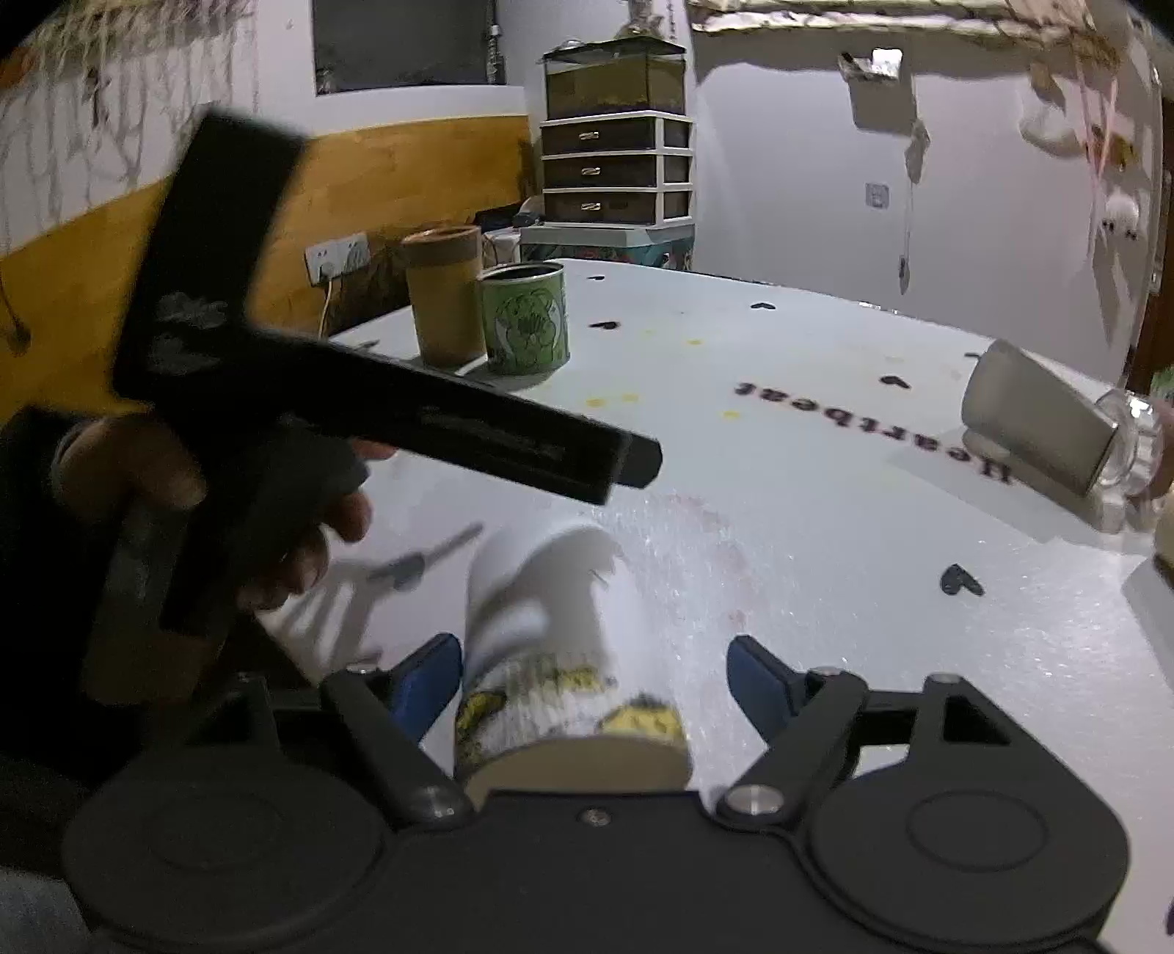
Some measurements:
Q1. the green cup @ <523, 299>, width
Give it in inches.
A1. 2.7

